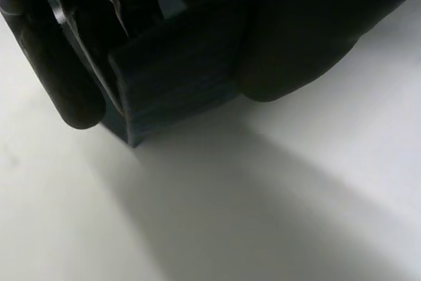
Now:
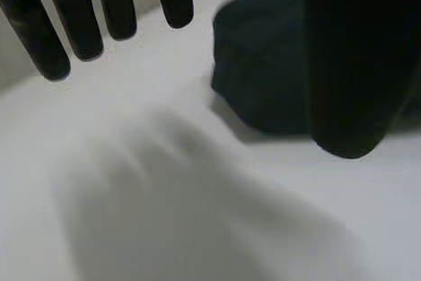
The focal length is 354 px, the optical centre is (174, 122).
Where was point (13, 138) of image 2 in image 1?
out of view
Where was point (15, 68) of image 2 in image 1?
out of view
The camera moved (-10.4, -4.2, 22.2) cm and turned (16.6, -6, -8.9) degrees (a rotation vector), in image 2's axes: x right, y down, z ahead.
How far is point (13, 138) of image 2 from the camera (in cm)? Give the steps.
Match in image 1: out of view, so can't triangulate
Depth ≈ 34.6 cm
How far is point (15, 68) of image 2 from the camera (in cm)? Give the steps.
Match in image 1: out of view, so can't triangulate
Depth ≈ 53.4 cm
